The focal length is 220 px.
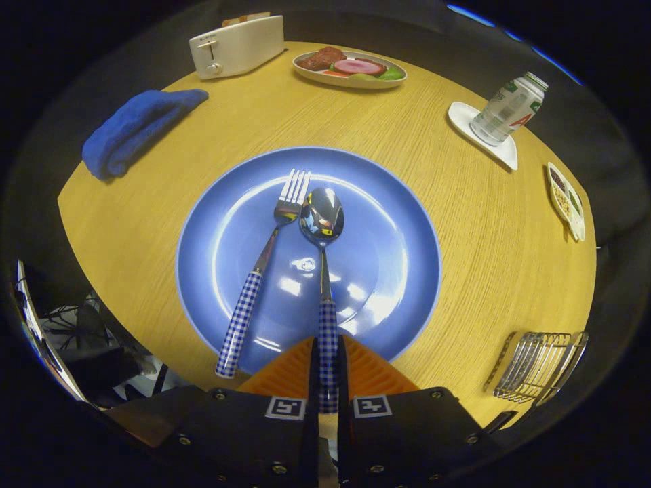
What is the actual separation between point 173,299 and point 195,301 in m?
0.044

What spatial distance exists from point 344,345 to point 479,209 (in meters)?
0.222

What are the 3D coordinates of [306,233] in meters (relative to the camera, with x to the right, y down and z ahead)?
(-0.015, -0.009, 0.172)

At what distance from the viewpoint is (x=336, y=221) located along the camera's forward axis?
0.551ft

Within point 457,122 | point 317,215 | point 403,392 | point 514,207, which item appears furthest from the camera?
point 457,122

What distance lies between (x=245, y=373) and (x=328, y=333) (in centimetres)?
9.1

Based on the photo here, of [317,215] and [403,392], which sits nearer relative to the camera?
[403,392]

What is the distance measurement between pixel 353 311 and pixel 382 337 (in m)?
0.033

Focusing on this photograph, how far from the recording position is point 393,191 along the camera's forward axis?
0.179m

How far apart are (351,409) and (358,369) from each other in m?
0.038

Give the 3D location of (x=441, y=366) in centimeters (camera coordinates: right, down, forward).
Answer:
(10.8, 13.0, 15.7)

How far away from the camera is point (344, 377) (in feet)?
0.279

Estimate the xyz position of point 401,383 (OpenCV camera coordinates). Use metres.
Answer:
(0.034, 0.071, 0.076)

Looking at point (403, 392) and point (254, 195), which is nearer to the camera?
point (403, 392)

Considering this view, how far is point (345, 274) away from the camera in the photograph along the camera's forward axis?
171 millimetres

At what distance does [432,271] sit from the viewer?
156mm

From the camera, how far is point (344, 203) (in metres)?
0.187

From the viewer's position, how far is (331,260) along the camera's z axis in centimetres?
17.4

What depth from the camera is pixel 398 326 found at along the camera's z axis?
0.496 ft

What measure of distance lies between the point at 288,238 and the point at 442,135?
267 mm

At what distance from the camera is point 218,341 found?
5.08 inches

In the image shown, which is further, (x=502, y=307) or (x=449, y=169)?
(x=449, y=169)

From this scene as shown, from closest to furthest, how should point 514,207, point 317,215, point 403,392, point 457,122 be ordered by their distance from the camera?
point 403,392 → point 317,215 → point 514,207 → point 457,122
